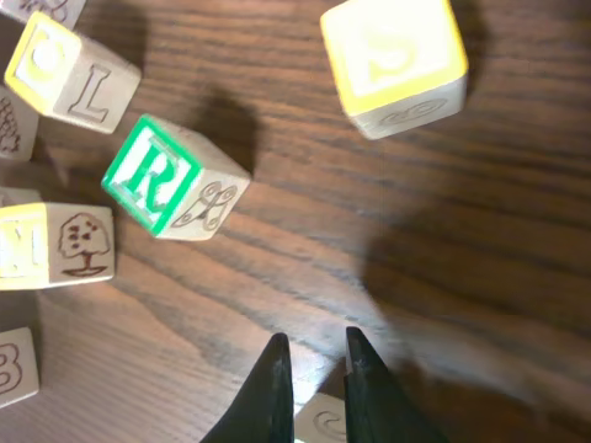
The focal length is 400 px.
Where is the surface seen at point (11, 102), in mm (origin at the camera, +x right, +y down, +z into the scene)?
(-125, -52, 177)

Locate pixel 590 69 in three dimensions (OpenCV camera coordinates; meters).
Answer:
(0.082, -0.042, 0.107)

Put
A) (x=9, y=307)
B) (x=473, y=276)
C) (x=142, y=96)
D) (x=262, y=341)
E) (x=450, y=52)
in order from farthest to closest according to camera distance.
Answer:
(x=9, y=307), (x=142, y=96), (x=262, y=341), (x=473, y=276), (x=450, y=52)

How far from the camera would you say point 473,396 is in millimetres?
116

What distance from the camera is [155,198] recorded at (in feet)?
0.407

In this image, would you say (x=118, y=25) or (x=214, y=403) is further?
(x=118, y=25)

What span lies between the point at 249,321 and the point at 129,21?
5.32 inches

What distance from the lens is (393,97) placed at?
98 mm

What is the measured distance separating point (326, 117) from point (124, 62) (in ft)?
0.289

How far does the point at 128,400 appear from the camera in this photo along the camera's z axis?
164 millimetres

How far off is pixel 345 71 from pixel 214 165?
1.93 inches

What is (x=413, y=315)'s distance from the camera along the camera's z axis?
0.123 meters

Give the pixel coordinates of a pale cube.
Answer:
[324,422]

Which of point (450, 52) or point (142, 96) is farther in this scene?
point (142, 96)

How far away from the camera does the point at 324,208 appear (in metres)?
0.135

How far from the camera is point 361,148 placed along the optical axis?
0.430ft

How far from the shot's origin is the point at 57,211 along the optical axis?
5.76 inches
